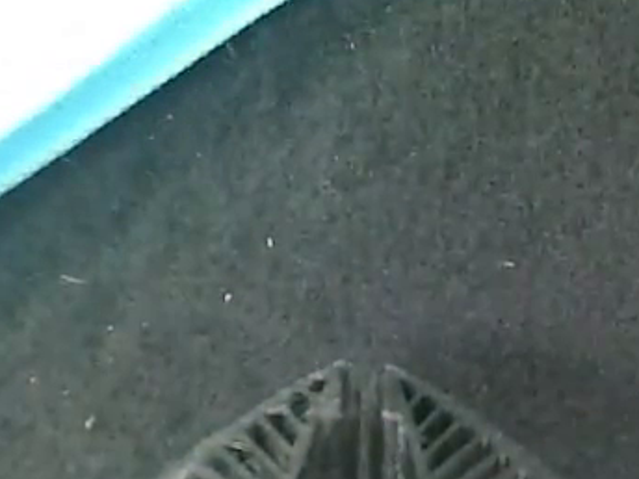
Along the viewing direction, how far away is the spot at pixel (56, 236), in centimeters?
15.8
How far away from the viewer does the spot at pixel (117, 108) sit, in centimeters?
15.8
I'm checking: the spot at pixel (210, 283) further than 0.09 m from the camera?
Yes
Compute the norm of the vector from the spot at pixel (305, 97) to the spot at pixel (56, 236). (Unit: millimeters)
51
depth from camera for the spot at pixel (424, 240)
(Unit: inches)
5.8
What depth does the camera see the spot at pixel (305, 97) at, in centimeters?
15.4
